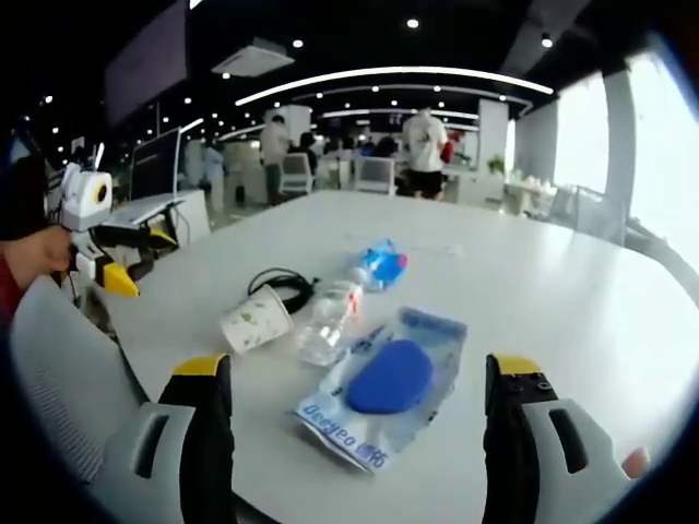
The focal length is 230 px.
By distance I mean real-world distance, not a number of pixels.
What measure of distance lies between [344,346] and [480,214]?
87.8 cm

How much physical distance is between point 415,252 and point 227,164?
4418 mm

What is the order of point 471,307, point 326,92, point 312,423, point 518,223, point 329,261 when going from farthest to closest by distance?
point 326,92, point 518,223, point 329,261, point 471,307, point 312,423

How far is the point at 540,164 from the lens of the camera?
3324 mm

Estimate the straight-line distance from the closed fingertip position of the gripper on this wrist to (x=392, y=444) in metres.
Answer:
0.11

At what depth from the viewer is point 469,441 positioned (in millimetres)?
149

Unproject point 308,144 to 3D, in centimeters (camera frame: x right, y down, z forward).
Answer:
(-62.3, -153.6, 284.7)

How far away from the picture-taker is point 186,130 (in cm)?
368.3

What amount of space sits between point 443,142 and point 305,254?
8.357ft

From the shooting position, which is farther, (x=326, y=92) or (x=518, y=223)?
(x=326, y=92)

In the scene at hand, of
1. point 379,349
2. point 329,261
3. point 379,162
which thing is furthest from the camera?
point 379,162

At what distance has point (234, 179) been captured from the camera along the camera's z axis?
3817 millimetres

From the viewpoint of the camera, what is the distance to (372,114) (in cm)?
284.5

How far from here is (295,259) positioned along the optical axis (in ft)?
1.66

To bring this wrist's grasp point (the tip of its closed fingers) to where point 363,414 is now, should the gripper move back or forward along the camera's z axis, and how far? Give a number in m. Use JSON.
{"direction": "forward", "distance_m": 0.058}

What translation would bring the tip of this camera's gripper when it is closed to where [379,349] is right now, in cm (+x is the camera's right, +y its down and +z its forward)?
(1.9, 5.6, 13.6)

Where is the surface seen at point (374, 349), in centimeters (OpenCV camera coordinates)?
(2.4, 11.2, 26.6)

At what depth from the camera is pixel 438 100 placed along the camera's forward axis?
429.4 centimetres

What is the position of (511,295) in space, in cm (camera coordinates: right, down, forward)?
(29.8, 7.2, 36.2)

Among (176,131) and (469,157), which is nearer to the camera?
(176,131)

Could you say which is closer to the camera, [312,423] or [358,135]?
[312,423]

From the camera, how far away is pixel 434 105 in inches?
173.05

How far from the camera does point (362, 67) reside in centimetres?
314.8

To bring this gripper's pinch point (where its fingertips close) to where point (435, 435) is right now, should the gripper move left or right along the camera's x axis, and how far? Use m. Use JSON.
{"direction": "right", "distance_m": 0.066}

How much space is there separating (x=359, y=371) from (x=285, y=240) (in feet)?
1.47

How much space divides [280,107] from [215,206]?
8.729 ft

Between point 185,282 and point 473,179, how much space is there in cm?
317.4
